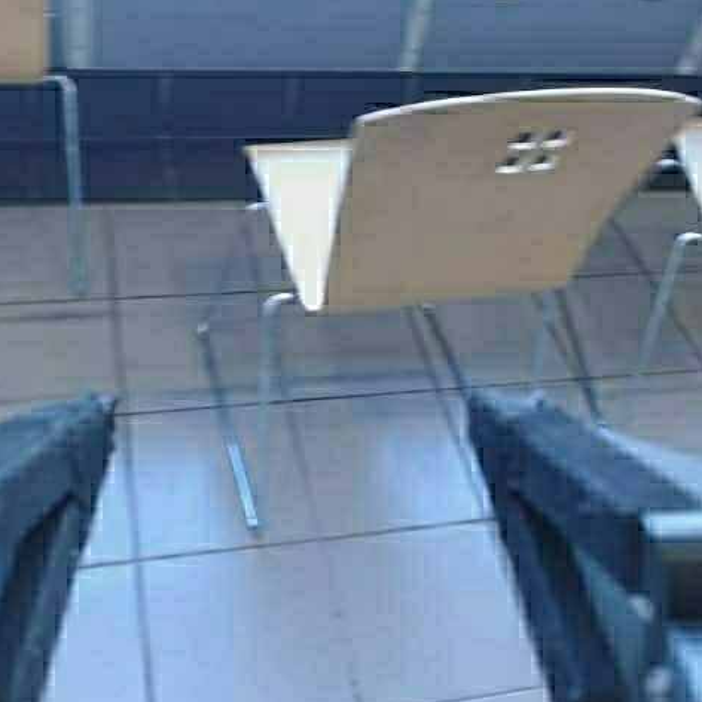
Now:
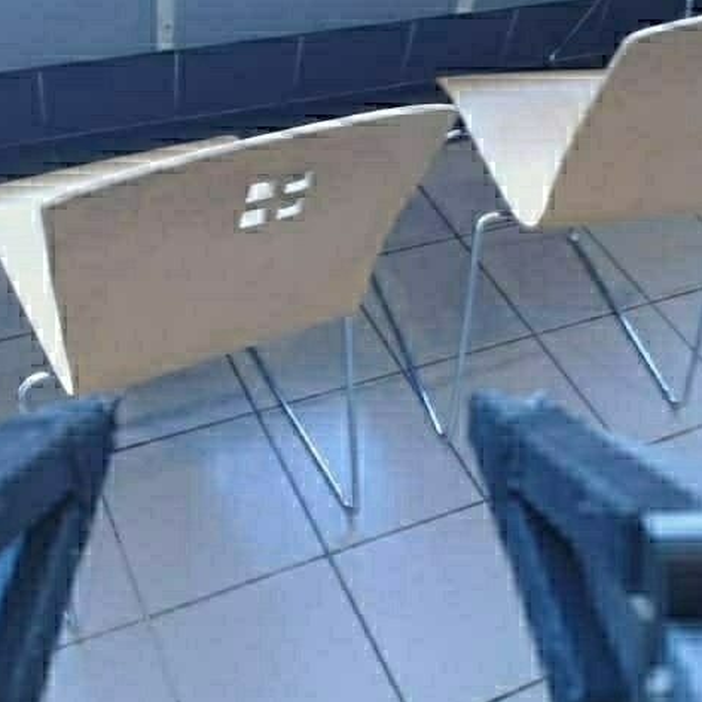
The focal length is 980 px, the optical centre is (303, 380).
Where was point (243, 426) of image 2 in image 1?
[422, 399]
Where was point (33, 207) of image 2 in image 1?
[296, 165]
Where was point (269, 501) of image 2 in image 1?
[443, 467]
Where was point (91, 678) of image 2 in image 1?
[269, 581]
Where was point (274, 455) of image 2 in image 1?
[447, 429]
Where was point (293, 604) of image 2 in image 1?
[454, 557]
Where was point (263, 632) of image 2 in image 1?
[425, 575]
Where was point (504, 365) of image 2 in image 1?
[677, 389]
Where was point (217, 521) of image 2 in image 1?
[395, 475]
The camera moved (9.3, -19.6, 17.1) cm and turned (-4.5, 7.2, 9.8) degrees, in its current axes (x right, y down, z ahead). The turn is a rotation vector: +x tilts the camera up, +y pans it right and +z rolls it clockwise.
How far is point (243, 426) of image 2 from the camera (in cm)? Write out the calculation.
Same point in image 1: (422, 399)
Lens distortion: small
Without the rotation = (422, 399) rotated by (4.5, -7.2, -9.8) degrees = (294, 312)
Parallax in y = 312 − 426 = -114 px
Pixels from centre = 312 − 380 = -68 px
Depth = (focal length × move down − pixels from centre × move ahead) / parallax = (980 × (-19.6) − (-68) × 17.1) / (-114) = (-19208 − (-1162.8)) / (-114) = -18045.2 / (-114) = 158.3 cm
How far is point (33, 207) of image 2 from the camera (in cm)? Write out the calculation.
Same point in image 1: (296, 165)
Lens distortion: small
Without the rotation = (296, 165) rotated by (4.5, -7.2, -9.8) degrees = (127, 95)
Parallax in y = 95 − 207 = -112 px
Pixels from centre = 95 − 380 = -285 px
Depth = (focal length × move down − pixels from centre × move ahead) / parallax = (980 × (-19.6) − (-285) × 17.1) / (-112) = (-19208 − (-4873.5)) / (-112) = -14334.5 / (-112) = 128.0 cm
